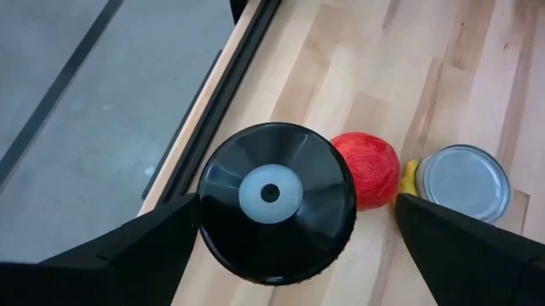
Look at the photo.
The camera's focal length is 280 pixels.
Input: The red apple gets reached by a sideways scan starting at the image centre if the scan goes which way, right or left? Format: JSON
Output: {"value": "right"}
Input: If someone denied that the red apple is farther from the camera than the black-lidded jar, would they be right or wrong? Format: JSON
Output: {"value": "wrong"}
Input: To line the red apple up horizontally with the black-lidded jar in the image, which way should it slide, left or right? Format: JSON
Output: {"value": "left"}
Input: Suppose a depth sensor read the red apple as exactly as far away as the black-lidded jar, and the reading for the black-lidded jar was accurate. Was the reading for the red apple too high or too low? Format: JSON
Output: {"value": "too low"}
